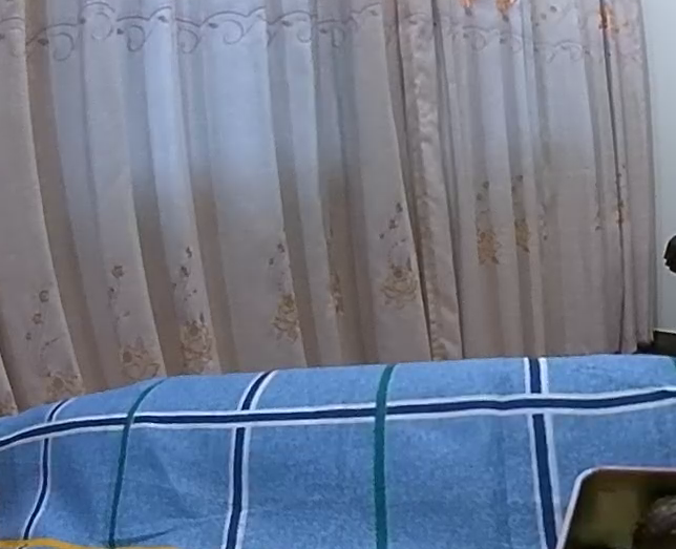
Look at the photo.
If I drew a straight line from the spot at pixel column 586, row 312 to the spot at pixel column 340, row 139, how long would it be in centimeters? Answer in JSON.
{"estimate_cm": 113}
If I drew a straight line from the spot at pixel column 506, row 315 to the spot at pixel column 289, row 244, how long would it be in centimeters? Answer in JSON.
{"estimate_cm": 72}
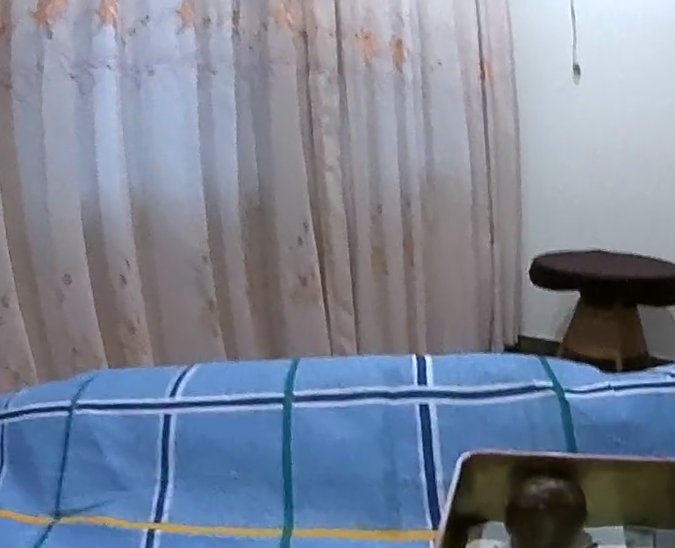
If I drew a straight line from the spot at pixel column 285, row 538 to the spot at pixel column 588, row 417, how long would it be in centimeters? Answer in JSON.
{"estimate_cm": 17}
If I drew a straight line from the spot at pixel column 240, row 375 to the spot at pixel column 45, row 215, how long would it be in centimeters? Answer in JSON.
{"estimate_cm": 78}
